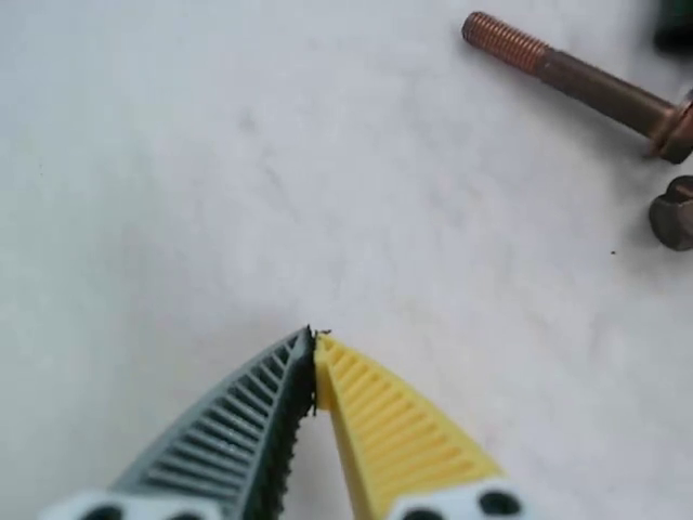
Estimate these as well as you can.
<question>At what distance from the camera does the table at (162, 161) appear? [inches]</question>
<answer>Depth: 7.7 in.</answer>
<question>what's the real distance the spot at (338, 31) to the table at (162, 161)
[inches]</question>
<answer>3.4 in or so.</answer>
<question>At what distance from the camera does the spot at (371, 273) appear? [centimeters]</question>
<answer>The camera is 16.2 cm from the spot at (371, 273).</answer>
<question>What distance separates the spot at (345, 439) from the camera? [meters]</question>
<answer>Estimated at 0.097 m.</answer>
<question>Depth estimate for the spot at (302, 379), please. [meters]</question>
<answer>About 0.117 m.</answer>
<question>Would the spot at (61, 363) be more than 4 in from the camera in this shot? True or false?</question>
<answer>true</answer>
